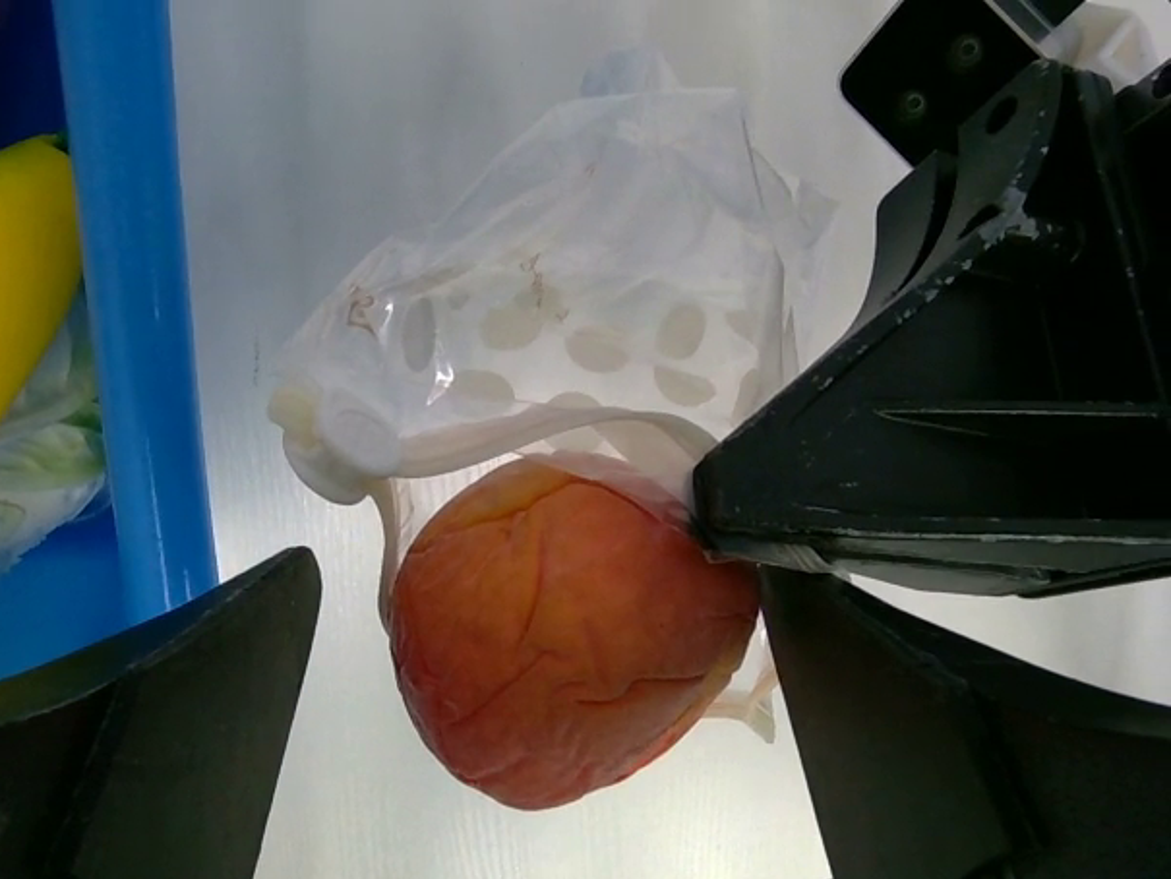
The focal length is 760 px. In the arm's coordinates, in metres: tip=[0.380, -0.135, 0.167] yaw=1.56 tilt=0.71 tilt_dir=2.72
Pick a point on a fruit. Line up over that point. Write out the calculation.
Fruit: pixel (566, 628)
Spot straight below the gripper: (544, 569)
Offset right in the image ≈ -0.006 m (measured in the arm's xy plane; from this camera angle, the point appears right of the landing spot)
Offset up in the image ≈ 0.000 m
Image right, in the arm's axes = (cos(yaw), sin(yaw)) = (cos(1.56), sin(1.56)) = (0.011, 1.000)
Image up, in the arm's axes = (-sin(yaw), cos(yaw)) = (-1.000, 0.011)
Move = offset right · image right + offset up · image up = -0.006 · (0.011, 1.000) + 0.000 · (-1.000, 0.011) = (0.000, -0.006) m
Target = tip + move = (0.380, -0.135) + (0.000, -0.006) = (0.380, -0.141) m
Distance to move = √(0.000² + (-0.006)²) = 0.006 m
Already lined up (within 0.02 m)? 0.006 < 0.02, so yes
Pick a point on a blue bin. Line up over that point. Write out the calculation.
Blue bin: pixel (80, 66)
Spot straight below the gripper: (544, 569)
Offset right in the image ≈ -0.078 m
Offset up in the image ≈ 0.092 m
Image right, in the arm's axes = (cos(yaw), sin(yaw)) = (cos(1.56), sin(1.56)) = (0.011, 1.000)
Image up, in the arm's axes = (-sin(yaw), cos(yaw)) = (-1.000, 0.011)
Move = offset right · image right + offset up · image up = -0.078 · (0.011, 1.000) + 0.092 · (-1.000, 0.011) = (-0.093, -0.077) m
Target = tip + move = (0.380, -0.135) + (-0.093, -0.077) = (0.287, -0.212) m
Distance to move = √((-0.093)² + (-0.077)²) = 0.121 m
Already lined up (within 0.02 m)? 0.121 ≥ 0.02, so no
